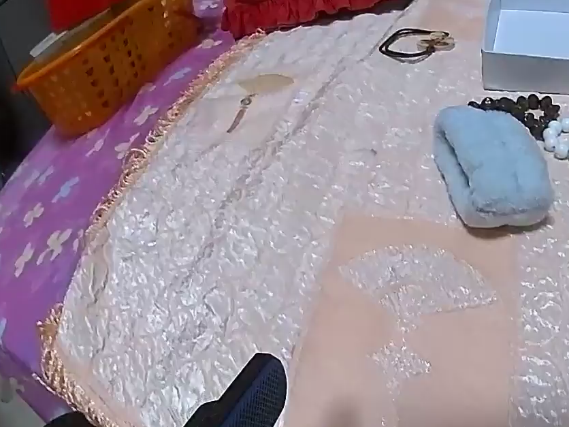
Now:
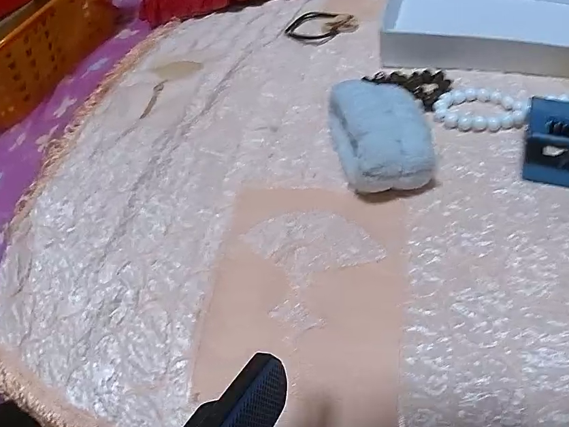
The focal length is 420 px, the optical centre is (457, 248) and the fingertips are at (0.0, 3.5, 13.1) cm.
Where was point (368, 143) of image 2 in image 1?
[482, 177]
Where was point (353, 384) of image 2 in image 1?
out of view
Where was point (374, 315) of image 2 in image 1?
[486, 363]
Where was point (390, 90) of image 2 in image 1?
[501, 119]
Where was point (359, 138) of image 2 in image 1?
[471, 171]
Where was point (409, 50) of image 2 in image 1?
[511, 72]
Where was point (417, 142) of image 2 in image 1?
[533, 178]
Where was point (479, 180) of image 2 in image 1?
out of view
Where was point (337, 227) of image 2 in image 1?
[446, 265]
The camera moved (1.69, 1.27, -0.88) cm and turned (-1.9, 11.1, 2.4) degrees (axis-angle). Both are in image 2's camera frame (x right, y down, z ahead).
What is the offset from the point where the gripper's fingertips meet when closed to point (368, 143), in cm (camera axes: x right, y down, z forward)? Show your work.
Match in image 1: (482, 177)
Lens distortion: too large to triangulate
Depth by eye ≈ 20.3 cm
Right of the camera ≈ -4.5 cm
Down from the camera ≈ -5.3 cm
From the fingertips = (right, down, depth) - fingertips = (-4.5, -5.3, 20.3) - (0.0, 3.5, 13.1) = (-4.5, -8.8, 7.2) cm
Between the fingers? no
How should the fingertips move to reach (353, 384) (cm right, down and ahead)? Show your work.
Match in image 1: out of view, so can't triangulate
Depth by eye ≈ 15.9 cm
Right of the camera ≈ -4.2 cm
Down from the camera ≈ 5.5 cm
From the fingertips = (right, down, depth) - fingertips = (-4.2, 5.5, 15.9) - (0.0, 3.5, 13.1) = (-4.2, 2.0, 2.8) cm
Between the fingers? no
